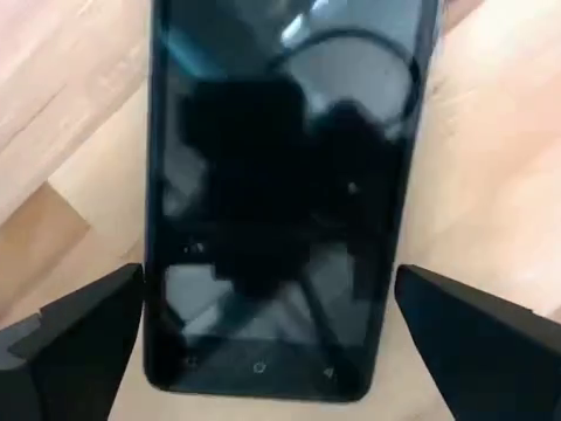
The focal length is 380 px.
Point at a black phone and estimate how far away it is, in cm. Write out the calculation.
Pixel: (282, 187)
Edges: (148, 192), (403, 202)
Span in pixels = sqrt((403 - 148)**2 + (202 - 192)**2) = 255 px
True span ~ 6.8 cm
Distance from the camera = focal length * true span / span in pixels = 380 * 6.8 / 255 = 10.1 cm
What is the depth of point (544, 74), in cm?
11.7
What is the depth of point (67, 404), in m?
0.067
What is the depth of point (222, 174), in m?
0.099
